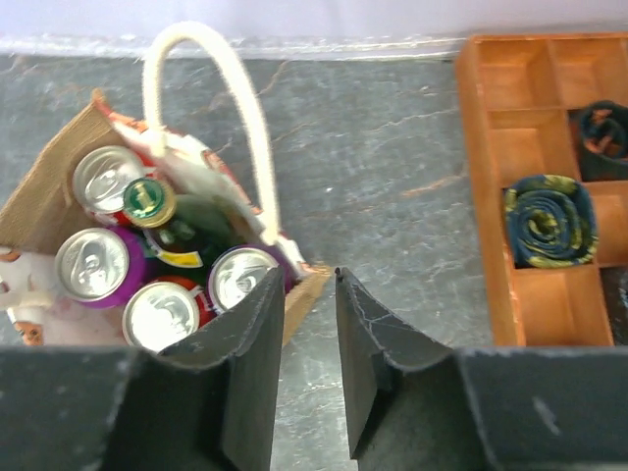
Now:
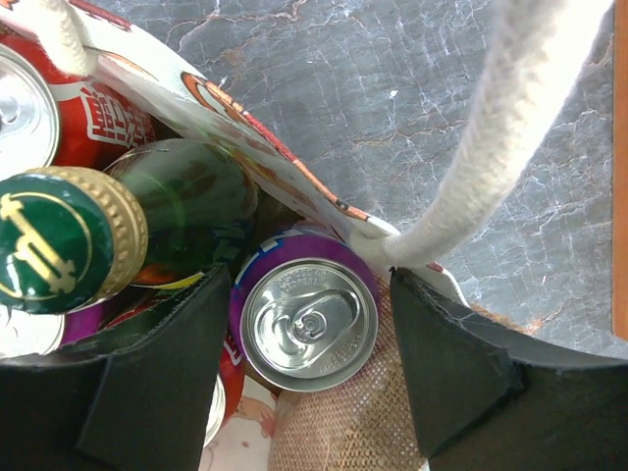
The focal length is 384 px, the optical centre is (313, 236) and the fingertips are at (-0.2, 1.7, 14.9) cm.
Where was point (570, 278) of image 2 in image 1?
[458, 314]
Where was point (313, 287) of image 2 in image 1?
[249, 264]
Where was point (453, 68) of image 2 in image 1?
[366, 176]
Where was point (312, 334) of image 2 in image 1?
[247, 288]
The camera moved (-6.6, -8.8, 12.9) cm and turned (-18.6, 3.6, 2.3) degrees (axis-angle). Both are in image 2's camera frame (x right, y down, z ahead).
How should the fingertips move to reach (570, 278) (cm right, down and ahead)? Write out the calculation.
In image 1: (458, 314)
Lens distortion: small
With the camera's turn undone = (458, 314) rotated by (18.6, -3.6, -2.3) degrees = (430, 182)
Disparity in x = 430 - 570 = -140 px
Pixels from centre = 430 - 313 = 117 px
Depth = (focal length * move right - pixels from centre * move ahead) / disparity = (384 * (-6.6) - 117 * 12.9) / (-140) = (-2534.4 - 1509.3) / (-140) = -4043.7 / (-140) = 28.9 cm
Right of the camera: about 19.6 cm
Down from the camera: about 3.2 cm
From the fingertips = (right, down, depth) - fingertips = (19.6, 3.2, 28.9) - (-0.2, 1.7, 14.9) = (19.8, 1.5, 14.0) cm
Between the fingers? no
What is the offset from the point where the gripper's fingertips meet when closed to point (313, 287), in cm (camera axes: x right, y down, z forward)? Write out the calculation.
In image 1: (249, 264)
Lens distortion: small
With the camera's turn undone = (249, 264) rotated by (18.6, -3.6, -2.3) degrees = (220, 140)
Disparity in y = 140 - 287 = -147 px
Pixels from centre = 140 - 236 = -96 px
Depth = (focal length * move down - pixels from centre * move ahead) / disparity = (384 * (-8.8) - (-96) * 12.9) / (-147) = (-3379.2 - (-1238.4)) / (-147) = -2140.8 / (-147) = 14.6 cm
Right of the camera = (x - centre x) * depth / focal length = (313 - 313) * 14.6 / 384 = 0.0 cm
Down from the camera = (y - centre y) * depth / focal length = (287 - 236) * 14.6 / 384 = 1.9 cm
From the fingertips = (right, down, depth) - fingertips = (0.0, 1.9, 14.6) - (-0.2, 1.7, 14.9) = (0.2, 0.2, -0.3) cm
Between the fingers? yes
